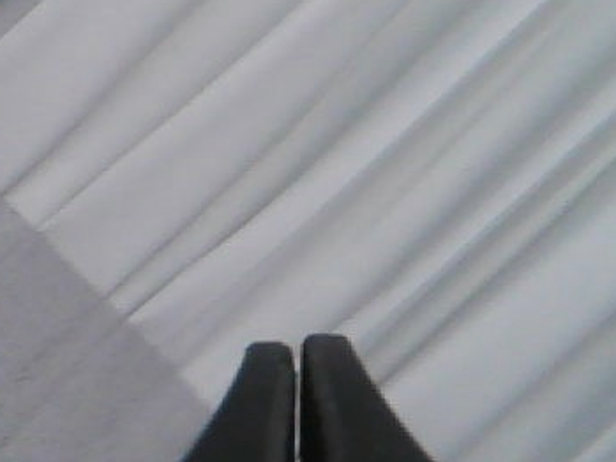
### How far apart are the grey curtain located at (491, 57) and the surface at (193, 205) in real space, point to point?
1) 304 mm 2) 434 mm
1

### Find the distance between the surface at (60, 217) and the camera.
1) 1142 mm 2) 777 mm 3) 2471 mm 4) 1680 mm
2

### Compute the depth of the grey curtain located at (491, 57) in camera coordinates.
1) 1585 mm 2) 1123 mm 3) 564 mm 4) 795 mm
4

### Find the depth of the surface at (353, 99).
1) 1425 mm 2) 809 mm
2

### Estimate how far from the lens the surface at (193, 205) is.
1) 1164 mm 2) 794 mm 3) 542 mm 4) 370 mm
2

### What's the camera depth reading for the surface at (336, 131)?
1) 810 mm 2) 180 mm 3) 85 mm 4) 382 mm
1

